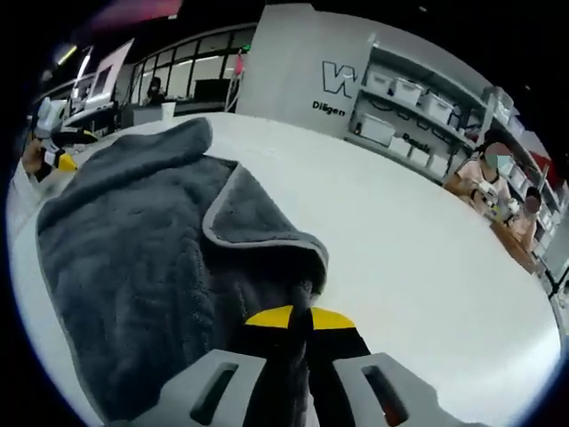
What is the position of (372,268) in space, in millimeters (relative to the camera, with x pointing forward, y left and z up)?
(179, -81, -48)

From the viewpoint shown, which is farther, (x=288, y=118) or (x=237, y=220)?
(x=288, y=118)

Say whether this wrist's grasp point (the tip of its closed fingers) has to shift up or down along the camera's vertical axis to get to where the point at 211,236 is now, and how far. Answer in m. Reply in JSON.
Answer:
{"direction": "up", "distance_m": 0.044}

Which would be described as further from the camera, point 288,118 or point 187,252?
point 288,118

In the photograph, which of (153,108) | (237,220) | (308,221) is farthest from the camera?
(153,108)

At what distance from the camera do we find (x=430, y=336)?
0.380 feet

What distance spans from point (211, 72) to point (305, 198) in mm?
4388

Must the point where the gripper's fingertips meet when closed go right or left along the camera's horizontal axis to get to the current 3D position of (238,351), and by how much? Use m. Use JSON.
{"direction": "left", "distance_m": 0.034}

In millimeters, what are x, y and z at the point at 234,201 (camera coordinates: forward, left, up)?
(178, 59, 20)

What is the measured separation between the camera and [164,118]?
604mm

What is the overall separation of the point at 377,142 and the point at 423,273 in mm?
2118

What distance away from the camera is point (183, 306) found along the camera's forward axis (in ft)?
0.300

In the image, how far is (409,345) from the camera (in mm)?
109

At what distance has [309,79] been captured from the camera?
206.2 cm

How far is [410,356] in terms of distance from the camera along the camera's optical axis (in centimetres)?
10.1

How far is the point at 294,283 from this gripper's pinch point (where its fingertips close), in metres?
0.016

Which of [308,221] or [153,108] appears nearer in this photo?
[308,221]

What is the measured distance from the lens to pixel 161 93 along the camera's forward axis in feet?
6.206

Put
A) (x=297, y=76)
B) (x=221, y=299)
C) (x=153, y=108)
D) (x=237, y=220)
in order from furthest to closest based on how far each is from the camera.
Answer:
(x=297, y=76) → (x=153, y=108) → (x=237, y=220) → (x=221, y=299)

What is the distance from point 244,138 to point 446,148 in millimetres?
2730

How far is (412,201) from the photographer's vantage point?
39.5cm

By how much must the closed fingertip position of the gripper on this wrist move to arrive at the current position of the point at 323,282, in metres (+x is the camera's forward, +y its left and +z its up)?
(0.012, -0.011, 0.008)

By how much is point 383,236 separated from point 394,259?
4.3cm

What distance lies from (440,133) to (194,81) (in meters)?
4.859

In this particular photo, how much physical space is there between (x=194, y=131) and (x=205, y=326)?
0.295 meters

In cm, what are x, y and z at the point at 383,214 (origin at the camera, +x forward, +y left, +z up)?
(28.8, -14.7, 1.1)

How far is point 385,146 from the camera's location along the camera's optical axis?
6.085 feet
